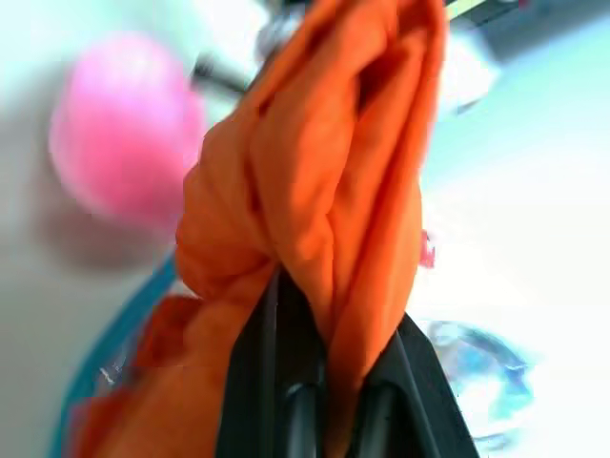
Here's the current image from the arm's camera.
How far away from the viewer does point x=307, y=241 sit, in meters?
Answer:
0.061 meters
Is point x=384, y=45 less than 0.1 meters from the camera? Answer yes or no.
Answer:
yes
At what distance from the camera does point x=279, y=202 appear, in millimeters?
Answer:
64 millimeters
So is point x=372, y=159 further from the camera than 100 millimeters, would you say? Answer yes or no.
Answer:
no
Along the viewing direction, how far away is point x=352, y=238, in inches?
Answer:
2.4 inches
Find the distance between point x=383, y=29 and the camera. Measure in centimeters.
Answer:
6.3 centimeters
